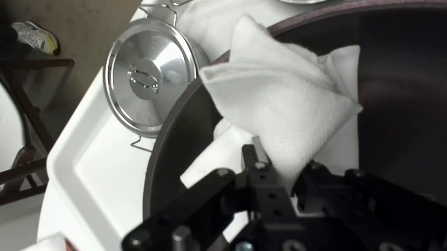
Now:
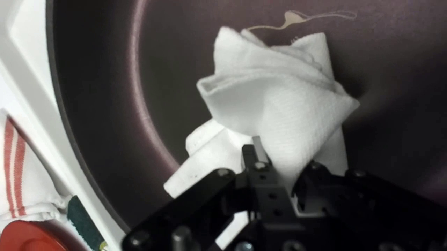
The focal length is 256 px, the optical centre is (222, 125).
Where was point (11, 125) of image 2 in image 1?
[72, 249]
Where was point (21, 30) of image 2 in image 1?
[88, 167]
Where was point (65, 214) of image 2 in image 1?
out of view
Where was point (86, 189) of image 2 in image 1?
out of view
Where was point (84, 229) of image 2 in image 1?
out of view
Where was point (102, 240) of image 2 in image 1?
out of view
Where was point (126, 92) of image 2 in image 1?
hidden
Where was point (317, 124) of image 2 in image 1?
moved
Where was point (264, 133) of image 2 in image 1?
moved
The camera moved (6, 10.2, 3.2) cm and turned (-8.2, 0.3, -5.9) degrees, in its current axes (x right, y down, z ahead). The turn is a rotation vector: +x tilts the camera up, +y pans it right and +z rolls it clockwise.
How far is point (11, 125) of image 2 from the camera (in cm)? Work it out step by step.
Same point in image 1: (72, 249)
Lens distortion: small
Corrected for the turn = (72, 249) rotated by (8.2, -0.3, 5.9) degrees = (68, 192)
Parallax in y = 192 - 125 = 67 px
Pixels from centre = 192 - 125 = 67 px
Depth = (focal length · move down - pixels from centre · move ahead) / parallax = (256 · 10.2 - 67 · 3.2) / 67 = (2611.2 - 214.4) / 67 = 2396.8 / 67 = 35.8 cm
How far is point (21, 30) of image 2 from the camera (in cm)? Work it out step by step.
Same point in image 1: (88, 167)
Lens distortion: small
Corrected for the turn = (88, 167) rotated by (8.2, -0.3, 5.9) degrees = (86, 116)
Parallax in y = 116 - 30 = 86 px
Pixels from centre = 116 - 125 = -9 px
Depth = (focal length · move down - pixels from centre · move ahead) / parallax = (256 · 10.2 - (-9) · 3.2) / 86 = (2611.2 - (-28.8)) / 86 = 2640 / 86 = 30.7 cm
